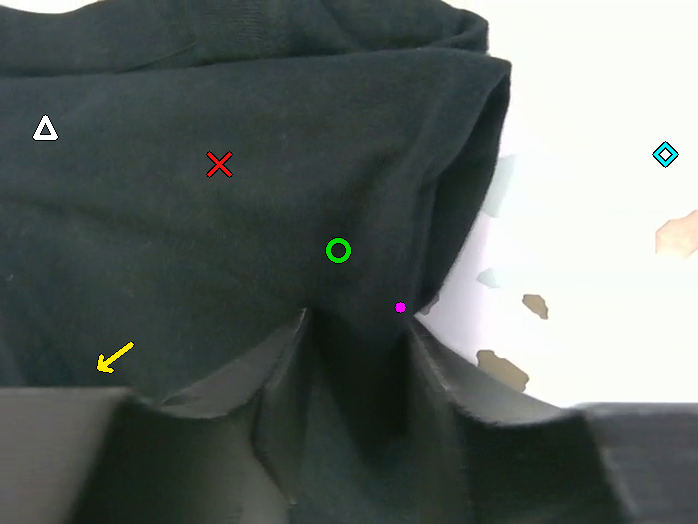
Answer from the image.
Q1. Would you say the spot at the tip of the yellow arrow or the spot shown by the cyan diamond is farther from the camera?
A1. The spot at the tip of the yellow arrow sits farther back.

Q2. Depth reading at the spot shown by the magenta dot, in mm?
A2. Close to 131 mm.

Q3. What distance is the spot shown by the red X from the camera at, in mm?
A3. The camera is 141 mm from the spot shown by the red X.

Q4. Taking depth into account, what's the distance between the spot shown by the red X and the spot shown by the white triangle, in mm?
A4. Straight line: 78 mm.

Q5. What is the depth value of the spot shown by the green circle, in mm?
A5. It's about 135 mm away.

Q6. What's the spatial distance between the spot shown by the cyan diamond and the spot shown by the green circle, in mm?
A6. Just about 92 mm.

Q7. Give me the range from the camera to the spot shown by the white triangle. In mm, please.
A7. It's about 161 mm away.

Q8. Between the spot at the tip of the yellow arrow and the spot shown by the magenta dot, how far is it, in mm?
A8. Somewhere around 137 mm.

